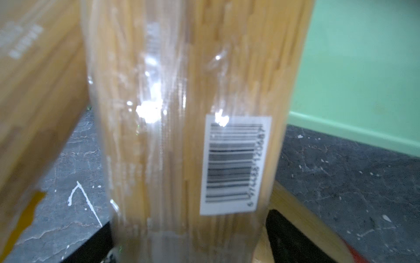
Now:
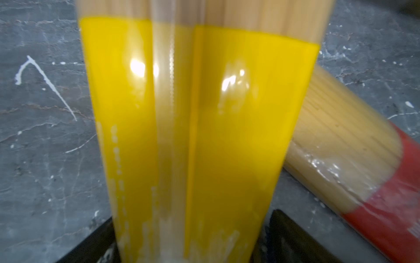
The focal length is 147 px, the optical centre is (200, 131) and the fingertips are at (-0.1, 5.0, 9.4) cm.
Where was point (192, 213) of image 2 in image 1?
out of view
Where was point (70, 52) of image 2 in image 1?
[104, 177]
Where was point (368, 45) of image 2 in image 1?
[345, 156]
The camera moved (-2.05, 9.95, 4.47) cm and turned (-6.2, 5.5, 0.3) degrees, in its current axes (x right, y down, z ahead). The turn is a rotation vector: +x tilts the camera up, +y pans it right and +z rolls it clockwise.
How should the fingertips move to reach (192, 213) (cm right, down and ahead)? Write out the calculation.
Match in image 1: out of view, so can't triangulate
Estimated depth ~ 5.9 cm
Right of the camera ~ -0.3 cm
Down from the camera ~ 3.1 cm
From the fingertips = (right, down, depth) - fingertips = (-0.3, 3.1, 5.9) - (-0.1, 5.0, 9.4) = (-0.2, -1.9, -3.5) cm
Between the fingers? no
